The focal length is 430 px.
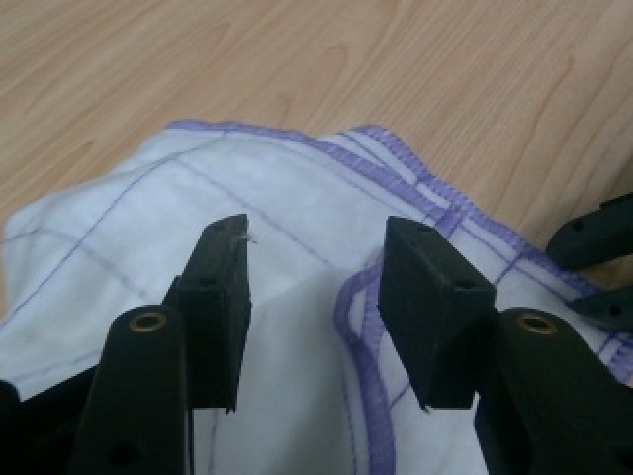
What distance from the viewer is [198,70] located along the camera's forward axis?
0.702 feet

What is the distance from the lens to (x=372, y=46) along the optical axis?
21.5 centimetres

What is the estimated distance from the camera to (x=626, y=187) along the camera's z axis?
17.3 cm

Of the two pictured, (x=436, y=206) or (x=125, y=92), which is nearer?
(x=436, y=206)

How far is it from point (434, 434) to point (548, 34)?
0.626 ft

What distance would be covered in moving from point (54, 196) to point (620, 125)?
0.779ft

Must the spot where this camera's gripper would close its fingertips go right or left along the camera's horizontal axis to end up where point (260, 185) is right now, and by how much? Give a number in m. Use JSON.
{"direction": "left", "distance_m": 0.021}

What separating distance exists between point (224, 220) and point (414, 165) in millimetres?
99

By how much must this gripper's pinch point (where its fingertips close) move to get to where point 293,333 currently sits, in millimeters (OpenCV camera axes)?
(-6, 23, 21)

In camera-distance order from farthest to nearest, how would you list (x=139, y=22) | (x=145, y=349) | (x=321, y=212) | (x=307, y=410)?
(x=139, y=22), (x=321, y=212), (x=307, y=410), (x=145, y=349)

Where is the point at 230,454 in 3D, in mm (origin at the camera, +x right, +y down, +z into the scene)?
(-24, 60, 117)

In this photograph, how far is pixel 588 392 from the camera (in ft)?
0.19

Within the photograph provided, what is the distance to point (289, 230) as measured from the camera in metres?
0.16

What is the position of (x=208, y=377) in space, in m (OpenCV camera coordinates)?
(-0.020, 0.026, 0.077)

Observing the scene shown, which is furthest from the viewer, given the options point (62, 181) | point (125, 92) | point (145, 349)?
point (125, 92)

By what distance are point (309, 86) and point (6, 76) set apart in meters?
0.17

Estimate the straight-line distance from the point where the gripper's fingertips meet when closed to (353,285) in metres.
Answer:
0.04

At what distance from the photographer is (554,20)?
0.22 metres

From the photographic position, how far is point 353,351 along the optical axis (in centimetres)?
14.2

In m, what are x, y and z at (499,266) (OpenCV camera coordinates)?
(0.063, 0.010, 0.156)

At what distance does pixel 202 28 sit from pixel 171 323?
0.21 meters

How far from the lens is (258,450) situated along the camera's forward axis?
12.6 centimetres

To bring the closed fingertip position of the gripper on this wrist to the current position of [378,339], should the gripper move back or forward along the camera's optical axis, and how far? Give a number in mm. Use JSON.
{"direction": "forward", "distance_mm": 28}

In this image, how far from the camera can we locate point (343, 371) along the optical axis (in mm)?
138

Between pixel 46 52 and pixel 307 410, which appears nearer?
pixel 307 410

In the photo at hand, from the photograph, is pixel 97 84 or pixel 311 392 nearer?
pixel 311 392

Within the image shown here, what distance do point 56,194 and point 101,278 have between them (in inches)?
2.07
